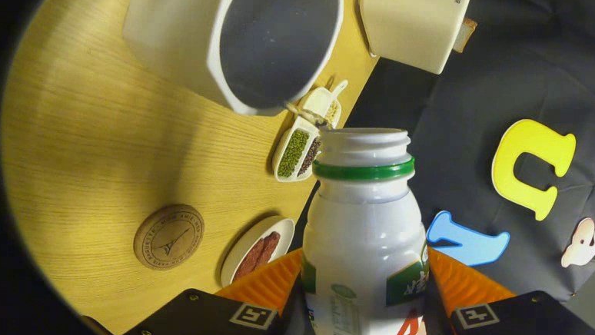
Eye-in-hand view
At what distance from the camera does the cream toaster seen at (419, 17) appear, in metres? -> The camera is 0.290 meters from the cream toaster seen at (419, 17).
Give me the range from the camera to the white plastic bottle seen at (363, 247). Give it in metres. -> About 0.087 meters from the camera.
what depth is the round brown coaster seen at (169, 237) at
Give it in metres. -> Its depth is about 0.263 meters.
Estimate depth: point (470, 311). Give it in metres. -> Maybe 0.059 meters.
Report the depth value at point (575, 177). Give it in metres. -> Somewhere near 0.440 meters.
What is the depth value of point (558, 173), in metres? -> Looks like 0.470 meters.
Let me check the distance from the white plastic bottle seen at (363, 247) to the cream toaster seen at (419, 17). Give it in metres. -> About 0.394 meters, straight-line.
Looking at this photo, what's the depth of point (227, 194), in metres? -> Approximately 0.353 meters.
